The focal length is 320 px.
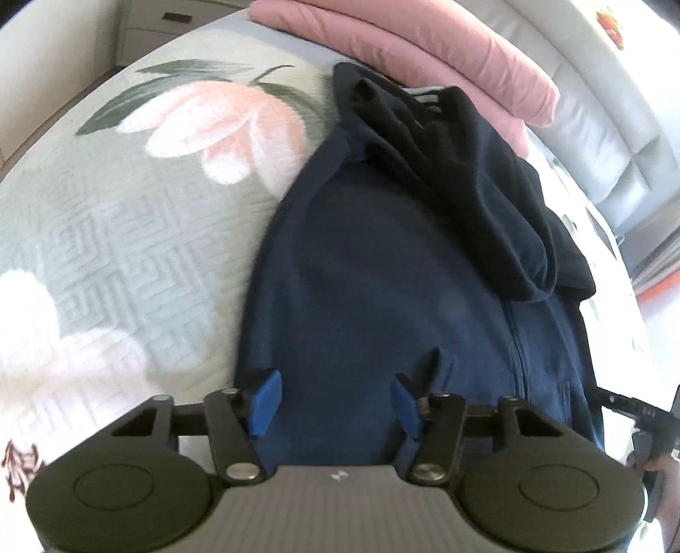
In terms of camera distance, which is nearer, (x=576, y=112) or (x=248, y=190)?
(x=248, y=190)

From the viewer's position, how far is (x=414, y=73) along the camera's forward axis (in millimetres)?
443

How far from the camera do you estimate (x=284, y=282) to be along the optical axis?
188 mm

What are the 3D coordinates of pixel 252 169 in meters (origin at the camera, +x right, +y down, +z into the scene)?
(-0.066, -0.101, 0.228)

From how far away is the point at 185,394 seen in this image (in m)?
0.144

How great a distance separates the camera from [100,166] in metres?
0.167

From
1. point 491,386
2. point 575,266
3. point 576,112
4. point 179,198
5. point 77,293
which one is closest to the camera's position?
point 77,293

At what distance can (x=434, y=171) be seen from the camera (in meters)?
0.294

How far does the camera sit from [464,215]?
29.0 centimetres

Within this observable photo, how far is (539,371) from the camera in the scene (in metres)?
0.289

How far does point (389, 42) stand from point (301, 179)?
15.84 inches

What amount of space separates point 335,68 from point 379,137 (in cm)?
18.3

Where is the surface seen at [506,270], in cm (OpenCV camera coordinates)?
(17.4, -2.9, 29.0)

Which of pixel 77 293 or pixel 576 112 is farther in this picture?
pixel 576 112

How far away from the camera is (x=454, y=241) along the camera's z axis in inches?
11.81

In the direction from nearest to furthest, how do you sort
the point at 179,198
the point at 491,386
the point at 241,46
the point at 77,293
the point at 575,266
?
the point at 77,293, the point at 179,198, the point at 491,386, the point at 241,46, the point at 575,266

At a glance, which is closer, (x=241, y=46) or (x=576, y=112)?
(x=241, y=46)

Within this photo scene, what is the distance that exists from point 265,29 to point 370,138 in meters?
0.352

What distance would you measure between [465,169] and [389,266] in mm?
145

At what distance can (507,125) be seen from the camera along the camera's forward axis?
1.634 feet

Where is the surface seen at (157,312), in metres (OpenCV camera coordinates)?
(-0.098, 0.007, 0.154)

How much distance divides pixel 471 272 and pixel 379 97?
0.651ft

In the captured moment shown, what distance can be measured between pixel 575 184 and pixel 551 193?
579 mm
